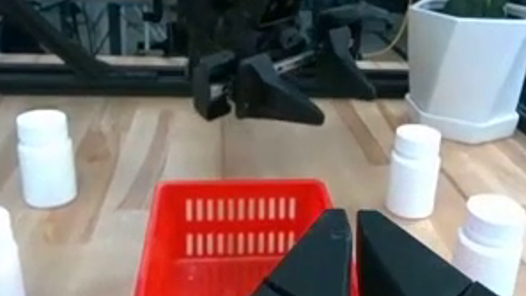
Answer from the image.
Image-space vertical direction of the bottle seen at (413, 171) relative to the basket seen at (229, 225): up or down? Return JSON.
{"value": "up"}
To get to the basket seen at (229, 225) in this view, which way must the bottle slide, left or right? Return JSON.
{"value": "left"}
Is the width of the bottle larger than 5.3 centimetres? Return JSON.
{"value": false}
